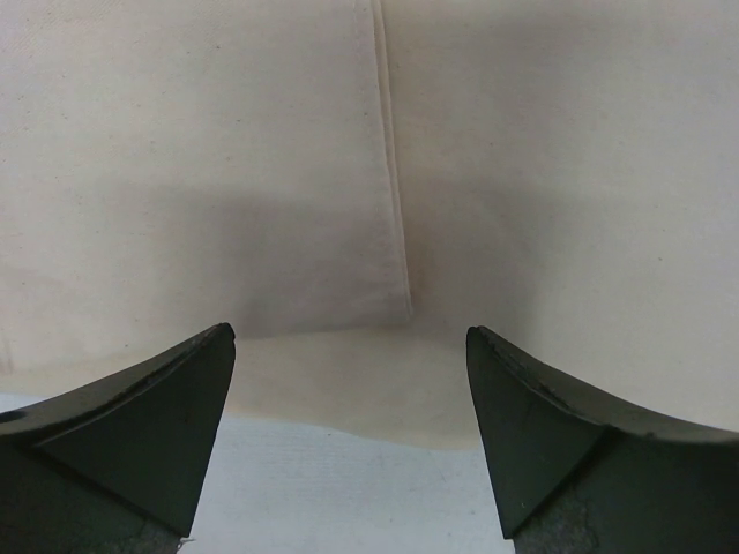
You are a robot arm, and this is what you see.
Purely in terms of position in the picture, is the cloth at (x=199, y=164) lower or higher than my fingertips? In the picture, the cloth at (x=199, y=164) appears higher than the fingertips.
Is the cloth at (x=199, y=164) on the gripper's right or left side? I'd say left.
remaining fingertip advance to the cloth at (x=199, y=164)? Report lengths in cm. 5.1 centimetres from the fingertips.
